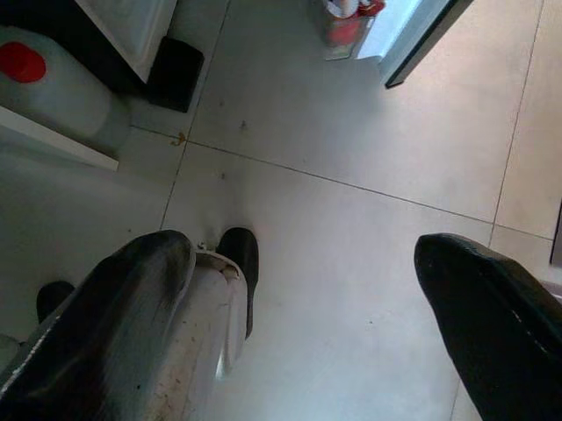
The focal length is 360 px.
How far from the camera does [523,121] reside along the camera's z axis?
0.664 m

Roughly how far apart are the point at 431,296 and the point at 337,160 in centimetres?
57.8

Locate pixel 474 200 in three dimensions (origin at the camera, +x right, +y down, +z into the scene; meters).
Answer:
(0.362, -0.012, 0.661)

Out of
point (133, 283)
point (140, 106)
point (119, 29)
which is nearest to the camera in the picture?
point (133, 283)

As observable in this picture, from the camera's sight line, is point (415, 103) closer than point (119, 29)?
No

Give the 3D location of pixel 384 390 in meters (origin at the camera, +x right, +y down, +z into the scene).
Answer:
(0.191, 0.342, 0.657)

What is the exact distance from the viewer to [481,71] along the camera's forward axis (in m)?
0.664

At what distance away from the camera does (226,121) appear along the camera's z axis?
2.142 ft

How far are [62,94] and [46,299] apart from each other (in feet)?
1.243

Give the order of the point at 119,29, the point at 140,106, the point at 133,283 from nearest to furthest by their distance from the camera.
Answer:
1. the point at 133,283
2. the point at 119,29
3. the point at 140,106

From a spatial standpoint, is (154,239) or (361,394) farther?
(361,394)

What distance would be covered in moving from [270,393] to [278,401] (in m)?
0.022

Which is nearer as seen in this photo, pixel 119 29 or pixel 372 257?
pixel 119 29

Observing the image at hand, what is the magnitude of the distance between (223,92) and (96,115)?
21.8 cm

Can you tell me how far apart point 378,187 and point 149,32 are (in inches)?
18.83

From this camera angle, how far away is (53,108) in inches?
18.55

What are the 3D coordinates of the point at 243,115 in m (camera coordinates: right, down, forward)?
(-0.069, -0.168, 0.654)

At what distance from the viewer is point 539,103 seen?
0.665m

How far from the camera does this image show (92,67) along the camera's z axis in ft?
1.768

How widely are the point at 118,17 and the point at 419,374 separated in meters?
0.781

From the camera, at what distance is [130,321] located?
6.6cm

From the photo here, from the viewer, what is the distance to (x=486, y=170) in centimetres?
66.3

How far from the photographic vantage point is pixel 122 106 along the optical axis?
24.94 inches
